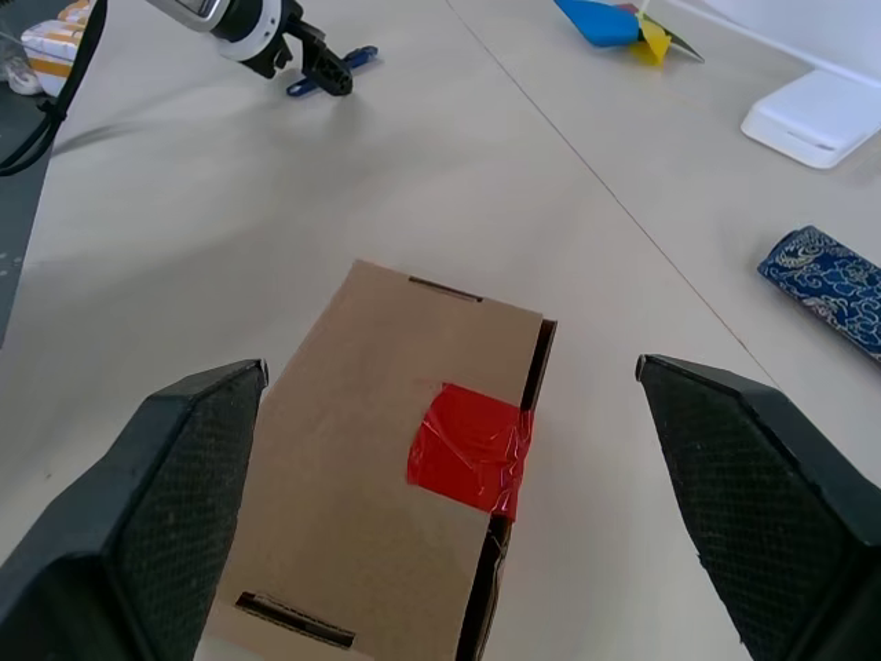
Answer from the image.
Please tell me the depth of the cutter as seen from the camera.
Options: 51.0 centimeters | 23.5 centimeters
51.0 centimeters
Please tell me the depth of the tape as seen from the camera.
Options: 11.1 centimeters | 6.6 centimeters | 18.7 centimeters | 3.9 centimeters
18.7 centimeters
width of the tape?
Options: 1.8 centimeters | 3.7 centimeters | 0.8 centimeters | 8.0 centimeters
3.7 centimeters
